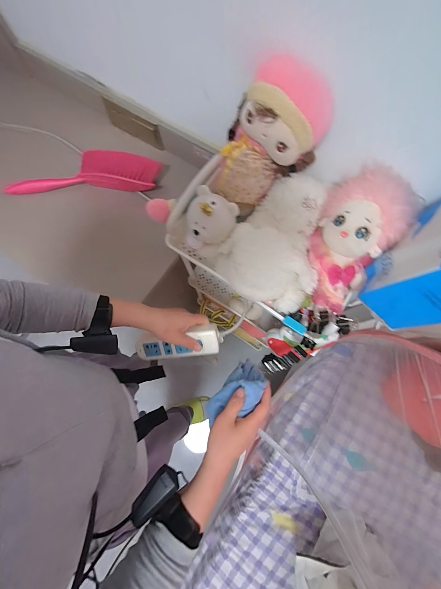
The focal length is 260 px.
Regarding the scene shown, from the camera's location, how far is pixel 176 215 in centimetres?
47.6

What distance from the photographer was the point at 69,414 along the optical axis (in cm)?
25.8

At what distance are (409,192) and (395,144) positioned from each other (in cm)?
46.4

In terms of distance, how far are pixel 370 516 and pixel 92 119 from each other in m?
1.312

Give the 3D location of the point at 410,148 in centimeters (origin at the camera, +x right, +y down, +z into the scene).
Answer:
(52.8, -40.4, 71.4)

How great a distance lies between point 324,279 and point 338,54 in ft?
1.549

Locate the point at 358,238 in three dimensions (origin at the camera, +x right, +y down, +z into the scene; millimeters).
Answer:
(218, -87, 405)

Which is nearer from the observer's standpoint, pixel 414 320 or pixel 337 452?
pixel 414 320

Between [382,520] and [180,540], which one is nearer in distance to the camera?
[180,540]

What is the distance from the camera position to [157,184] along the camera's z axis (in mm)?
656

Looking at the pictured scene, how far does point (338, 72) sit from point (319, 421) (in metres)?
0.860

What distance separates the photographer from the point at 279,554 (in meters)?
0.664

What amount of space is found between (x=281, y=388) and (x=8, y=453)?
0.794m

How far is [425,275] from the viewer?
307 mm

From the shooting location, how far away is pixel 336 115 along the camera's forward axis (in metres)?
0.662

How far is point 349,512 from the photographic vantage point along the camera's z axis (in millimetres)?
662

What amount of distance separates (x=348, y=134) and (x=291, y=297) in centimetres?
56.3

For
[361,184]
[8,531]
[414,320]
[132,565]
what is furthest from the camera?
[361,184]

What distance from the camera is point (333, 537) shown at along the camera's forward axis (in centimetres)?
62.1

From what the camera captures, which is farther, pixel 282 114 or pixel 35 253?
pixel 35 253

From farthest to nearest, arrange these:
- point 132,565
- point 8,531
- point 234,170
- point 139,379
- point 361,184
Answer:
point 139,379, point 234,170, point 361,184, point 132,565, point 8,531

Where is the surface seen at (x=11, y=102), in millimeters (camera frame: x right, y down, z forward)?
(-658, -606, 810)

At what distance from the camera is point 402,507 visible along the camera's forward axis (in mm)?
644
